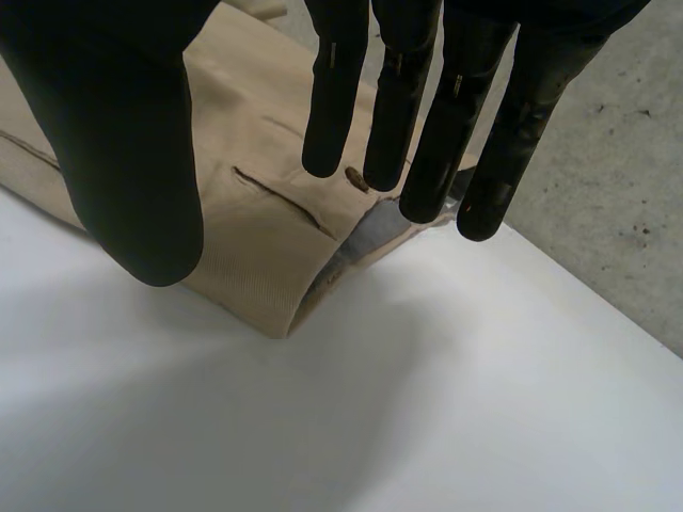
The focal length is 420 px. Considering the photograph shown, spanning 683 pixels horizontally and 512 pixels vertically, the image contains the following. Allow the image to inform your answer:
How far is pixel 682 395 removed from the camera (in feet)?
1.097

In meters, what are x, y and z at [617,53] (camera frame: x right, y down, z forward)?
(0.284, -0.202, 0.423)

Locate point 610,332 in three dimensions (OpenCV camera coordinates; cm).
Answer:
(24.0, 7.0, 36.6)

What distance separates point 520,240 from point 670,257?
137mm

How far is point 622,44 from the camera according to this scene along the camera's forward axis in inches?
16.53

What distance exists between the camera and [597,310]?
0.392 m

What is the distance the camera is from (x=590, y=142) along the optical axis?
0.442 m

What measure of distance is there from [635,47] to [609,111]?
0.204 ft

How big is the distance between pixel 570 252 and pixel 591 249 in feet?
0.068

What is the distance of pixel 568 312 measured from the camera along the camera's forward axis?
0.355 m

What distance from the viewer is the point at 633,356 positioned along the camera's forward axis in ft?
1.148

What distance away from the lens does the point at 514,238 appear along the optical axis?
1.490 feet

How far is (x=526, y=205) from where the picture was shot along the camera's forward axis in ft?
1.593

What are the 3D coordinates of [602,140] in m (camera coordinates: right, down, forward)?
(0.277, -0.118, 0.436)

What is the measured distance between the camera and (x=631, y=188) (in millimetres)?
422

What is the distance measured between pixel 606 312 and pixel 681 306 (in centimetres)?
7.4
